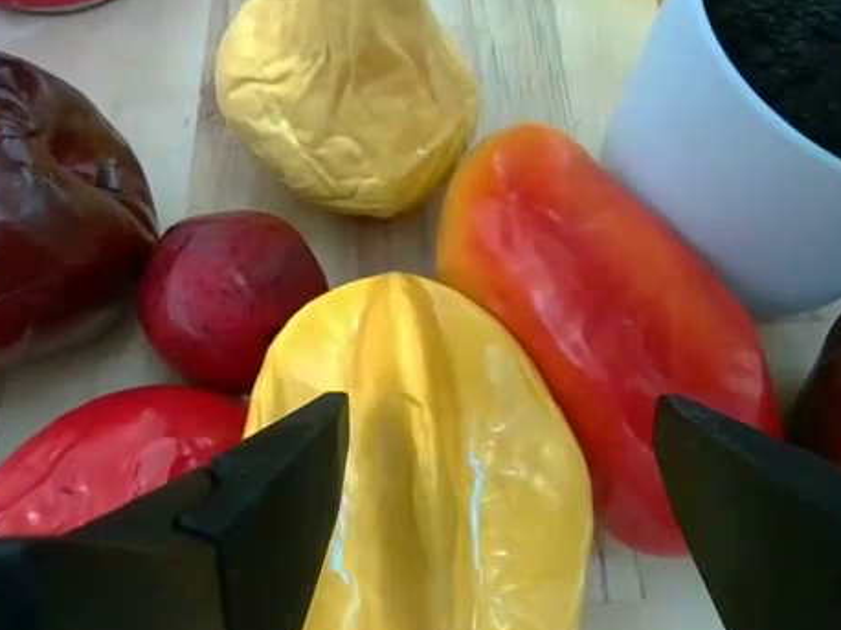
Question: So how far away from us is the yellow pepper at x=417, y=461 in this picture? Round it.
Answer: about 11 centimetres

Question: Lateral offset direction of the yellow pepper at x=417, y=461 relative to the TCP: left or right?
Answer: left

